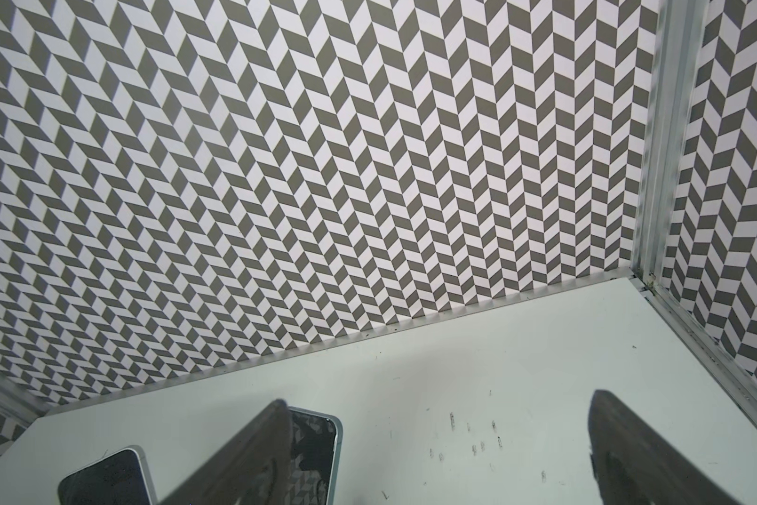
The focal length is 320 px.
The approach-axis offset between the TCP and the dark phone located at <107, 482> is 0.102 metres.
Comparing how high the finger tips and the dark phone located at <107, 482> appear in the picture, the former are higher.
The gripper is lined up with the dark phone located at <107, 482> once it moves 0.293 metres to the left and 0.236 metres down.
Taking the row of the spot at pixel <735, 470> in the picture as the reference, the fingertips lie above it.
